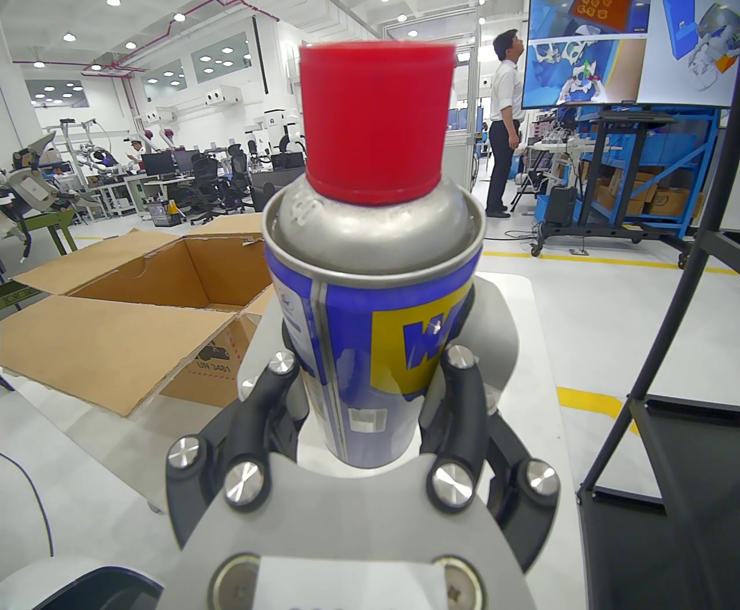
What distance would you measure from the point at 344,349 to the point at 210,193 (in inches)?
189.75

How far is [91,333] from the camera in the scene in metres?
0.250

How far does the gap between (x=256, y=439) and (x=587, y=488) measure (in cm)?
100.4

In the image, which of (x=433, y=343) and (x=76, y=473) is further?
(x=76, y=473)

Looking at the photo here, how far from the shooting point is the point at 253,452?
0.219ft

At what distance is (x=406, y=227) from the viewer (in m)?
0.065

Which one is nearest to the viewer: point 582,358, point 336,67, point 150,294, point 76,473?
point 336,67

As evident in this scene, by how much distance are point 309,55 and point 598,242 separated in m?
3.071

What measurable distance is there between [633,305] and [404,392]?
6.783ft

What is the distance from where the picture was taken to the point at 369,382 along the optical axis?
0.089 m

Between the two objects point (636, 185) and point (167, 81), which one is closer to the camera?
point (636, 185)

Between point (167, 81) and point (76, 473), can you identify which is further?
point (167, 81)

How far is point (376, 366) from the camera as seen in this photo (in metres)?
0.084

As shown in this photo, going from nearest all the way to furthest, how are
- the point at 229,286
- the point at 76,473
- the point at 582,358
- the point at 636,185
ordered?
the point at 229,286
the point at 76,473
the point at 582,358
the point at 636,185

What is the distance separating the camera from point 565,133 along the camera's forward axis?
8.317 ft

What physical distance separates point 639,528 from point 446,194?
1.065 metres

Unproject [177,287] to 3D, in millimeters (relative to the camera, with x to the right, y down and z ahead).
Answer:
(-345, -18, 522)

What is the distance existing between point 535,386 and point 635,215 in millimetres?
3071

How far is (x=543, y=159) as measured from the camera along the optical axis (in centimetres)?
350.2

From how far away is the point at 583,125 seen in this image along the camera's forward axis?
8.986ft

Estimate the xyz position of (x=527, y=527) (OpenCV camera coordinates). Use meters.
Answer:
(0.040, 0.055, 0.061)

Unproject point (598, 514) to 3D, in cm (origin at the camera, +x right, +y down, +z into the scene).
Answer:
(62.9, 56.6, 65.1)

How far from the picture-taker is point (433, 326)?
7.6 centimetres
